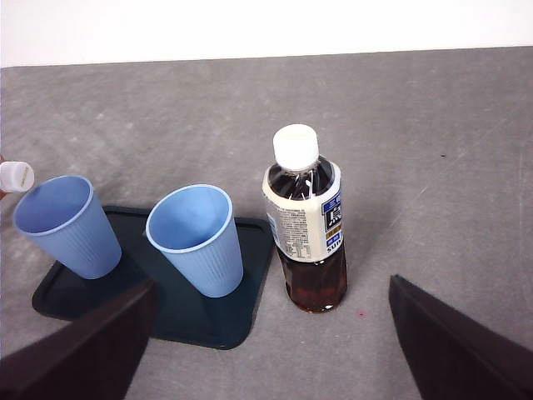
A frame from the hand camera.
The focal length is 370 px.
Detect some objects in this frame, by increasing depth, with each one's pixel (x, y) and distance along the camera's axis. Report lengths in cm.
- white bottle cap: [296, 146], 25.2 cm
- brown bottle: [301, 191], 26.5 cm
- white bottle cap: [18, 177], 38.6 cm
- black tray: [185, 315], 40.0 cm
- blue plastic cup: [193, 227], 40.8 cm
- blue plastic cup: [64, 216], 43.1 cm

